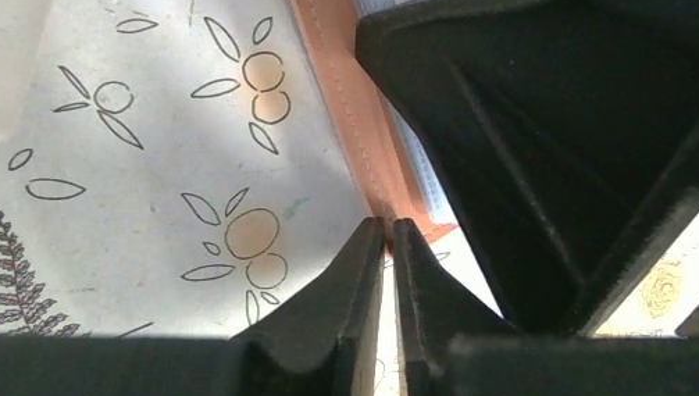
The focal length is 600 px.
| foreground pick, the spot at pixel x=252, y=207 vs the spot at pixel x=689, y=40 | The spot at pixel x=689, y=40 |
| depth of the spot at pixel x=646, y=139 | 3.0 inches |
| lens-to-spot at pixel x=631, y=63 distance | 2.9 inches |
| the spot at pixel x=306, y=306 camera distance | 3.6 inches |
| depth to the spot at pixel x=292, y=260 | 5.7 inches |
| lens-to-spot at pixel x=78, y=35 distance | 4.6 inches |
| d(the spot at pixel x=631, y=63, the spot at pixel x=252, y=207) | 3.5 inches |
